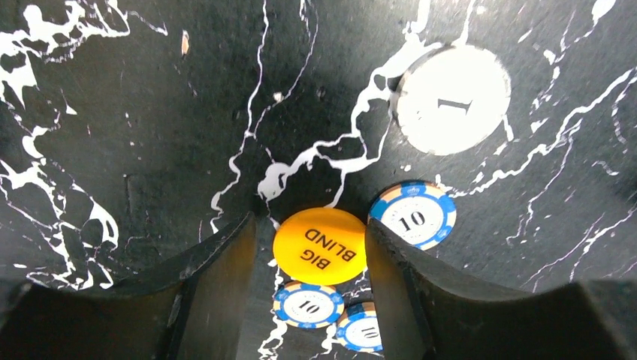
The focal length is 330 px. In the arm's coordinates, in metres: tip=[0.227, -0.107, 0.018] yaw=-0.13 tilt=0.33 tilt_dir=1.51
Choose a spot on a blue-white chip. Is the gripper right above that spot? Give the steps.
Blue-white chip: at (415, 208)
Where the gripper would land: (307, 220)
Error right in the image ≈ 0.048 m
Error up in the image ≈ 0.008 m
Image right, in the arm's axes = (cos(yaw), sin(yaw)) = (cos(-0.13), sin(-0.13)) = (0.992, -0.130)
Image up, in the arm's axes = (-sin(yaw), cos(yaw)) = (0.130, 0.992)
Move = error right × image right + error up × image up = 0.048 × (0.992, -0.130) + 0.008 × (0.130, 0.992) = (0.049, 0.002) m
Goal = tip + move = (0.227, -0.107) + (0.049, 0.002) = (0.276, -0.105) m
Distance to move = √(0.049² + 0.002²) = 0.049 m
Lined up (within 0.02 m)? 0.049 ≥ 0.02, so no
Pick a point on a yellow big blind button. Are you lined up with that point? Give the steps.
Yellow big blind button: at (319, 239)
Where the gripper would land: (307, 220)
Error right in the image ≈ 0.005 m
Error up in the image ≈ -0.010 m
Image right, in the arm's axes = (cos(yaw), sin(yaw)) = (cos(-0.13), sin(-0.13)) = (0.992, -0.130)
Image up, in the arm's axes = (-sin(yaw), cos(yaw)) = (0.130, 0.992)
Move = error right × image right + error up × image up = 0.005 × (0.992, -0.130) + (-0.010) × (0.130, 0.992) = (0.004, -0.011) m
Goal = tip + move = (0.227, -0.107) + (0.004, -0.011) = (0.231, -0.118) m
Distance to move = √(0.004² + (-0.011)²) = 0.012 m
Lined up (within 0.02 m)? 0.012 < 0.02, so yes
